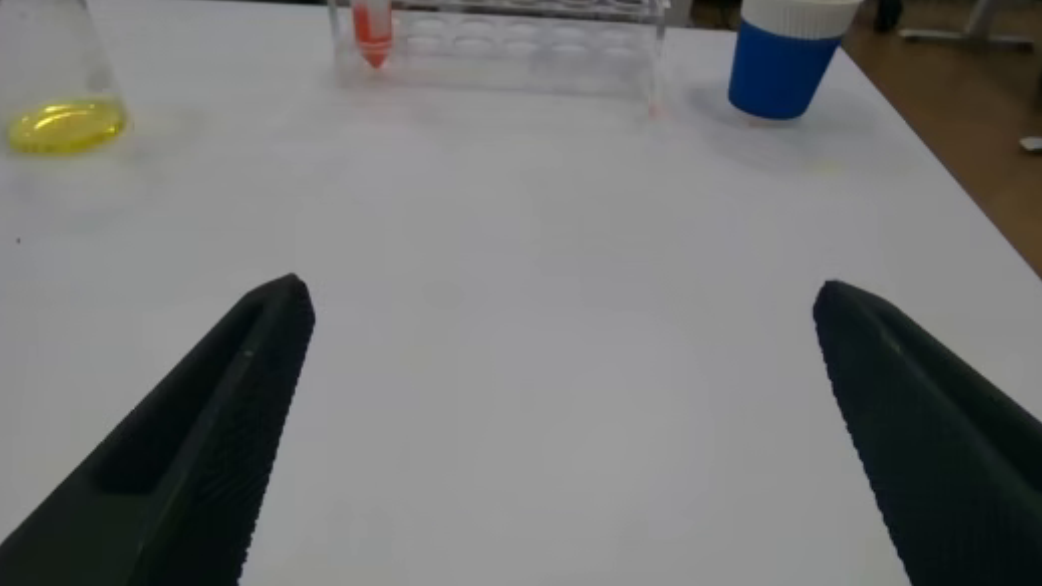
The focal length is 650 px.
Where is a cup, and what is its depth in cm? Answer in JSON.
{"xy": [798, 29], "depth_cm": 42.6}
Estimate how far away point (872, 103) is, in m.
0.520
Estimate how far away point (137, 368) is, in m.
0.290
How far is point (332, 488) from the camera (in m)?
0.252
